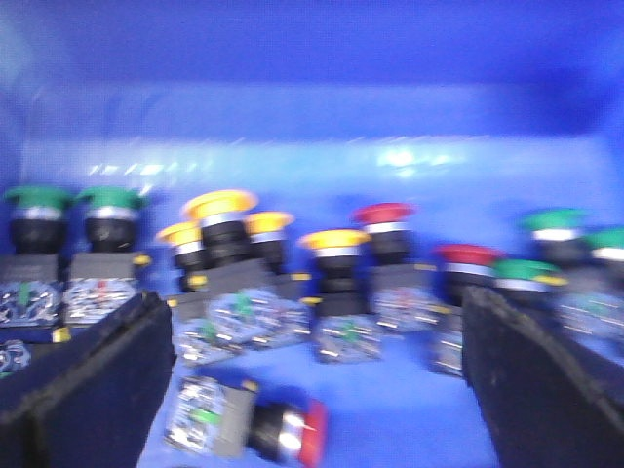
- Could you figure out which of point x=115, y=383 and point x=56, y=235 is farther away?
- I'd go with point x=56, y=235.
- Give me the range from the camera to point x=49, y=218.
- About 0.264 meters from the camera.
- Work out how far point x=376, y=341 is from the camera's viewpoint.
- Maybe 0.270 meters.
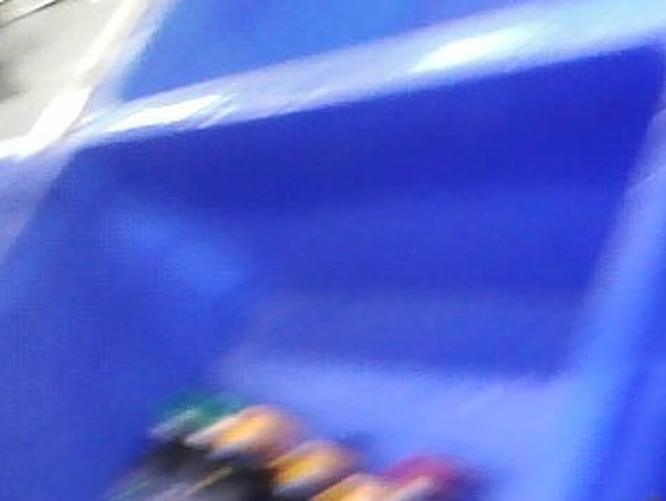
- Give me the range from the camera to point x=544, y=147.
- About 0.404 meters from the camera.
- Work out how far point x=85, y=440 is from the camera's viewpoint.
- Maybe 0.623 meters.
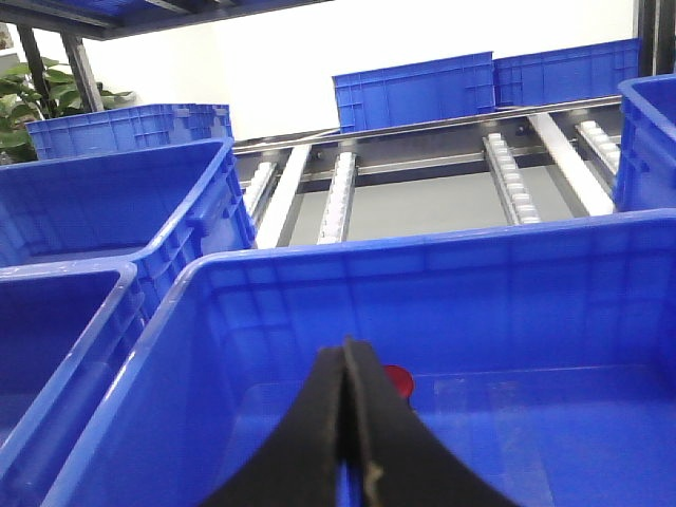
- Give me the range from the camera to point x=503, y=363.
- About 0.504 meters from the camera.
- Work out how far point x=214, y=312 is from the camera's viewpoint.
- Maybe 0.489 meters.
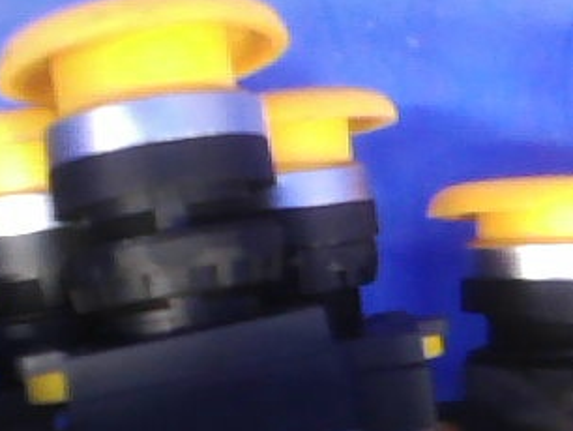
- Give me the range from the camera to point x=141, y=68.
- About 0.109 meters from the camera.
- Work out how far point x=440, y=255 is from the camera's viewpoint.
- Maybe 0.172 meters.
